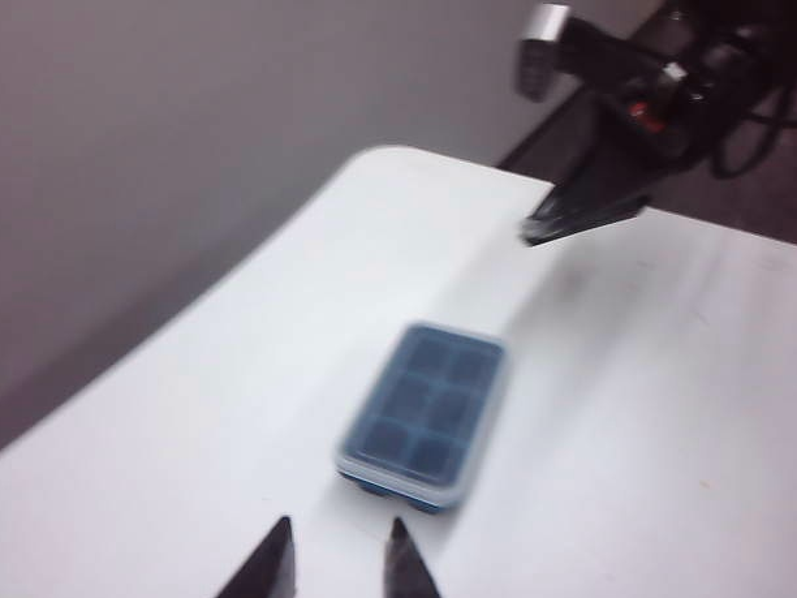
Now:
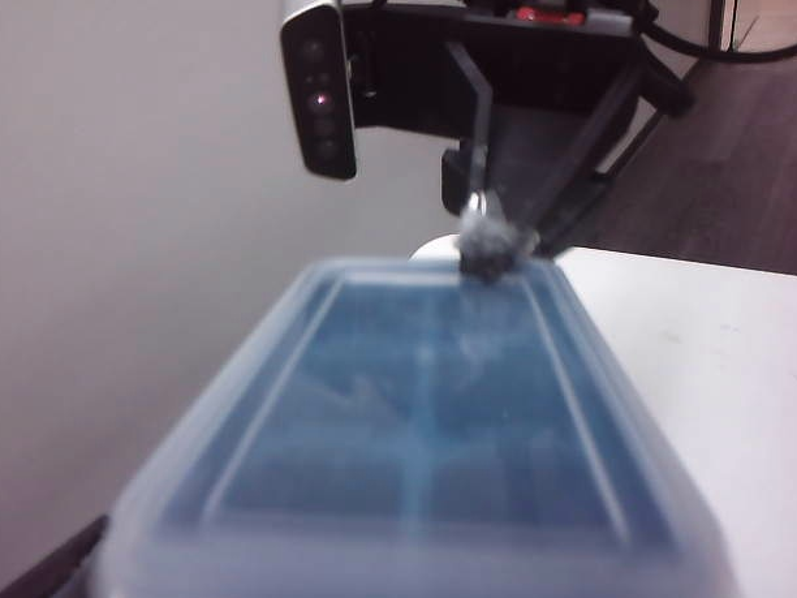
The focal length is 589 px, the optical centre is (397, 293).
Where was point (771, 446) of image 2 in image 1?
[666, 375]
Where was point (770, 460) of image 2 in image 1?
[663, 388]
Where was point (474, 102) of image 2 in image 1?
moved
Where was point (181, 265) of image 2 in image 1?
[93, 141]
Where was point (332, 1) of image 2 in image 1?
moved
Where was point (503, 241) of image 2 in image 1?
moved
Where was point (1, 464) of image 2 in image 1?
out of view
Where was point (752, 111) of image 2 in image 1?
hidden
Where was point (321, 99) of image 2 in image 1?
moved
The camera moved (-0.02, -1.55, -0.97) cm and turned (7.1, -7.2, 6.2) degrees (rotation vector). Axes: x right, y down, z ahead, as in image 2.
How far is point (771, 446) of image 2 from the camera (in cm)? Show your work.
Match in image 1: (666, 375)
Lens distortion: small
With the camera's turn undone = (666, 375) rotated by (-7.1, 7.2, -6.2) degrees = (782, 423)
Disparity in y = 423 - 446 = -23 px
Pixels from centre = 423 - 293 = 130 px
Depth = (focal length * move down - pixels from centre * move ahead) / disparity = (589 * (-1.55) - 130 * (-0.97)) / (-23) = (-912.95 - (-126.1)) / (-23) = -786.85 / (-23) = 34.2 cm
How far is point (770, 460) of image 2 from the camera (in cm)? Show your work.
Match in image 1: (663, 388)
Lens distortion: small
With the camera's turn undone = (663, 388) rotated by (-7.1, 7.2, -6.2) degrees = (781, 438)
Disparity in y = 438 - 460 = -22 px
Pixels from centre = 438 - 293 = 145 px
Depth = (focal length * move down - pixels from centre * move ahead) / disparity = (589 * (-1.55) - 145 * (-0.97)) / (-22) = (-912.95 - (-140.65)) / (-22) = -772.3 / (-22) = 35.1 cm
